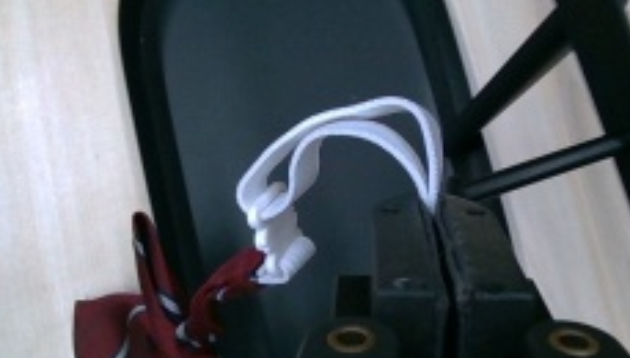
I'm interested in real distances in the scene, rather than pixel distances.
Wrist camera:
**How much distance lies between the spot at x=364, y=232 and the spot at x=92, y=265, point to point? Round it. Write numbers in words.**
five inches

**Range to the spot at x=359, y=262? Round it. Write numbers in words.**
twelve inches

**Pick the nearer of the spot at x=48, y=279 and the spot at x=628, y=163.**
the spot at x=628, y=163

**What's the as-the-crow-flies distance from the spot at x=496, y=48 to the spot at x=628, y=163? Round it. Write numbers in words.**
eight inches

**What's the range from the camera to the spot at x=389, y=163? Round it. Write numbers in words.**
twelve inches

